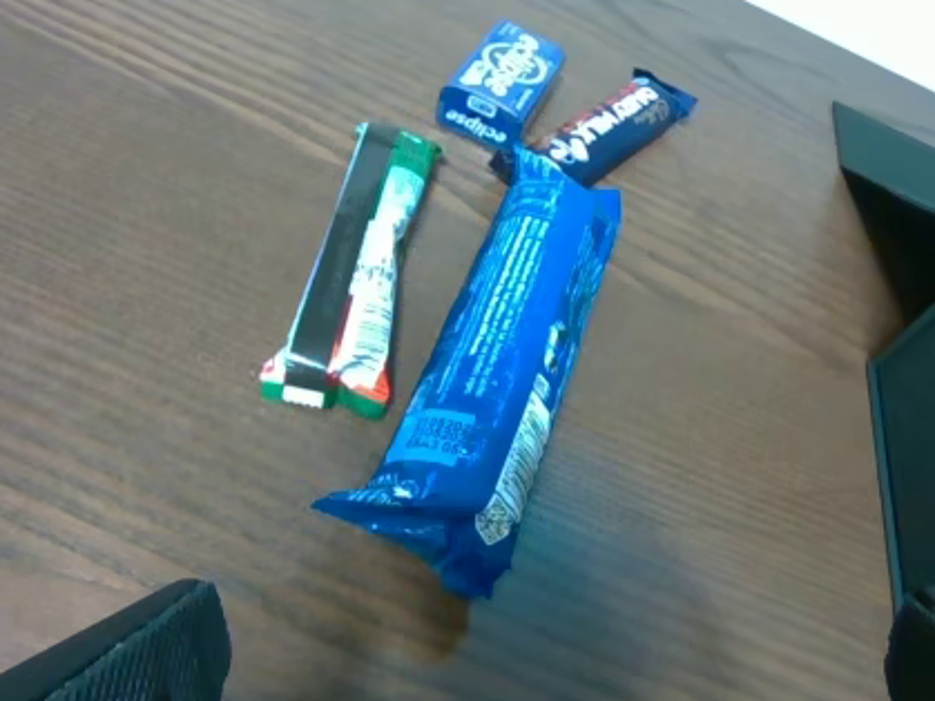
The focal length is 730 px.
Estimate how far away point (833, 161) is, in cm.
44.4
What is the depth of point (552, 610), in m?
0.219
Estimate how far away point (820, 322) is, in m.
0.346
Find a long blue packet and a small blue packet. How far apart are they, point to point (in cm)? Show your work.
Long blue packet: at (440, 501), depth ~ 18.6 cm
Small blue packet: at (489, 99), depth ~ 32.3 cm
Difference in the image plane ~ 15.4 cm
Depth difference = 32.3 - 18.6 = 13.7 cm
Total distance = sqrt(difference in the image plane**2 + depth difference**2) = sqrt(15.4**2 + 13.7**2) = 20.6 cm
